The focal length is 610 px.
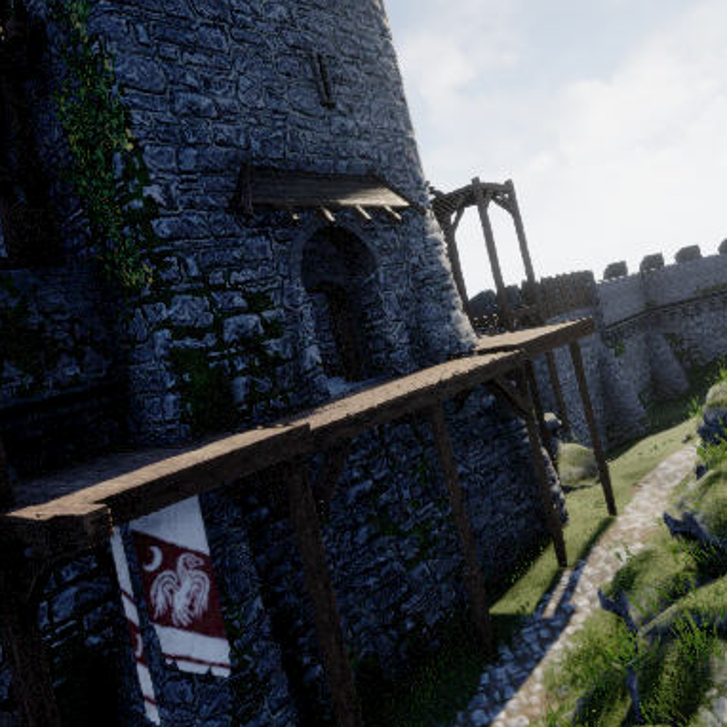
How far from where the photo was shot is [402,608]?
1407 cm

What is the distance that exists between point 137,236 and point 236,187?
2540 mm

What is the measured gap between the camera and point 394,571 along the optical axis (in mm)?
14211

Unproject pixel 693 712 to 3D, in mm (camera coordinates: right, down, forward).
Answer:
(3953, 4123, 7541)

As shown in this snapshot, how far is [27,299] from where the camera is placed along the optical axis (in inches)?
477

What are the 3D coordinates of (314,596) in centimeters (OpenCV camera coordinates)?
(-75, 369, 1026)

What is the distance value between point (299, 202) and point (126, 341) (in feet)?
15.8

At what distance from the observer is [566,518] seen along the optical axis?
18928 millimetres

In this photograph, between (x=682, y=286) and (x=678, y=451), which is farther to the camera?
(x=682, y=286)

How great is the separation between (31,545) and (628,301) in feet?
117

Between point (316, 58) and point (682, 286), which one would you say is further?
point (682, 286)

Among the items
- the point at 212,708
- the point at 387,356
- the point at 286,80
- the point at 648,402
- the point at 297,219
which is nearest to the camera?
the point at 212,708

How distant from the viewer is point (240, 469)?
9254mm

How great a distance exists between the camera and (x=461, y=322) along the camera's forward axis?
18.5 m

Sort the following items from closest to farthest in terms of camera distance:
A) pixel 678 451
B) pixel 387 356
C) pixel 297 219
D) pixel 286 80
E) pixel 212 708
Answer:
pixel 212 708 → pixel 297 219 → pixel 286 80 → pixel 387 356 → pixel 678 451

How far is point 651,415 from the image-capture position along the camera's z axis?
123 ft

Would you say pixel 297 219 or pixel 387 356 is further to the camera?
pixel 387 356

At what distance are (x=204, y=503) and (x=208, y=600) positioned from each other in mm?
2435

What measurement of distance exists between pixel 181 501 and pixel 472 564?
6.89m

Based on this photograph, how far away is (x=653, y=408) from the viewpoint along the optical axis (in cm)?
3901

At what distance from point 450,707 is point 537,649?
90.2 inches

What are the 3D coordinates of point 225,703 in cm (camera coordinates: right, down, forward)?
(-221, 545, 1064)

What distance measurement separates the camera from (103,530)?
7190 mm
